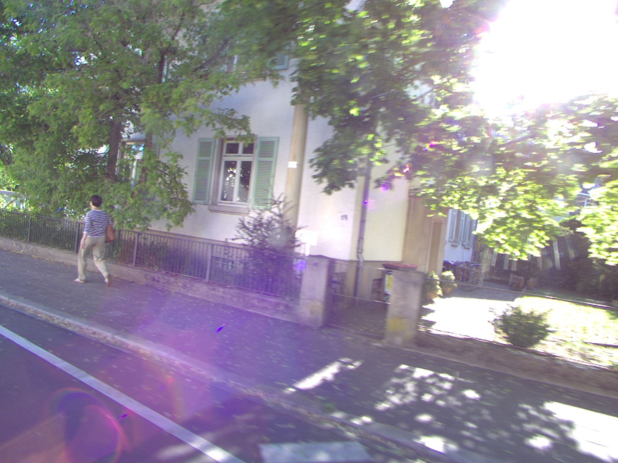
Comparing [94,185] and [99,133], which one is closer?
[99,133]

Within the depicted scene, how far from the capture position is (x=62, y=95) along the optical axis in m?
6.90

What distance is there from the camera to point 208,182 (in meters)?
10.5

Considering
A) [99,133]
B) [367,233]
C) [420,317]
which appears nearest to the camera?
[420,317]

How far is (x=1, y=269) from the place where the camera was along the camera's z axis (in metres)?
8.30

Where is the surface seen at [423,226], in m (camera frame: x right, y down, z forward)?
(3.31, -0.12, 11.00)

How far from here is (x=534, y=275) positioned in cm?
2163

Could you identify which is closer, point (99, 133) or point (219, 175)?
point (99, 133)

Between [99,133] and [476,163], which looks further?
[99,133]

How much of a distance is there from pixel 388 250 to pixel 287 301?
4.33 metres

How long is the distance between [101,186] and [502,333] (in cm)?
894

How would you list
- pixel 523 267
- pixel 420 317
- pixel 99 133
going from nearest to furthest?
pixel 420 317 < pixel 99 133 < pixel 523 267

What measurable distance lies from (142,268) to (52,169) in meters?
3.90

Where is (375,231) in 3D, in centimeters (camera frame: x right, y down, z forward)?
(162, 1, 930)

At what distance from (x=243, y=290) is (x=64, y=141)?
4839mm

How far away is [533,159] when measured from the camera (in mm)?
4368

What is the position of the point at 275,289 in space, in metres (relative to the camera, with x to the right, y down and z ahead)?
(-0.60, 1.01, 6.92)

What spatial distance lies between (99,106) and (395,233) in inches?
293

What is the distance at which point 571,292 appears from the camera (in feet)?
61.2

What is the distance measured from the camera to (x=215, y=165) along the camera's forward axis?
10.4 meters

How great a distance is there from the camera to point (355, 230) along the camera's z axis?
8370 millimetres

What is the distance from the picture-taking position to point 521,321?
532 cm

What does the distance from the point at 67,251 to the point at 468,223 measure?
16.9m
